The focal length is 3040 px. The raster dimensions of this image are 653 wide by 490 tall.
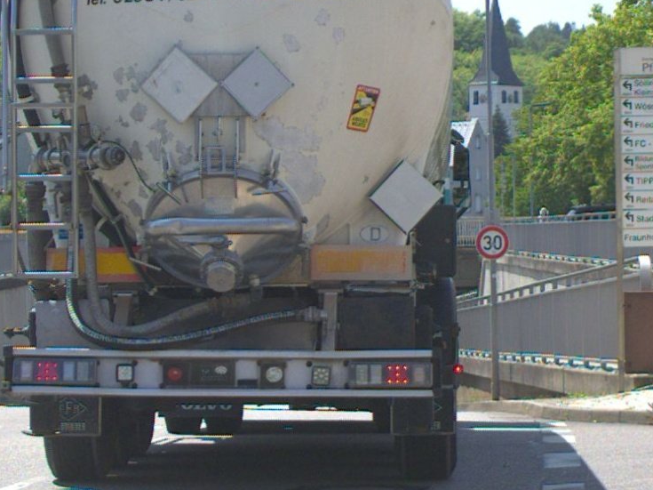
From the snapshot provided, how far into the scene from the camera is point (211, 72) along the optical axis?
15910mm

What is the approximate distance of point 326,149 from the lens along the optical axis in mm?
16026

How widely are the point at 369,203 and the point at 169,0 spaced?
1544 mm

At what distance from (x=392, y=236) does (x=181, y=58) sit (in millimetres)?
1621

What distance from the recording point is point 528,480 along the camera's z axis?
18688 millimetres

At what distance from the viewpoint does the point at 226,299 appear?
1871 cm

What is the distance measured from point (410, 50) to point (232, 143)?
109cm

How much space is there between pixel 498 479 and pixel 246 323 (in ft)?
10.0

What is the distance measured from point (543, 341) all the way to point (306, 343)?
38128 millimetres

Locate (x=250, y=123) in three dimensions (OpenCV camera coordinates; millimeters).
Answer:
(-397, -634, 15954)

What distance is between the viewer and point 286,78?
15875mm

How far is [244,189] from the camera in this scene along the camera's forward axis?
15906 mm

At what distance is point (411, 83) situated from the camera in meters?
16.3

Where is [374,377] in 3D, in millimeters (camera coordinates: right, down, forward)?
(252, 683, 15860)

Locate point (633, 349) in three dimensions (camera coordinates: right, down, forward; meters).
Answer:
(3.82, 1.29, 38.03)

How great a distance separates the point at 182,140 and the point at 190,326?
3.23ft

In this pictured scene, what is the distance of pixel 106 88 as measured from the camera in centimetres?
1618

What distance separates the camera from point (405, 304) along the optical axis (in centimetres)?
1628
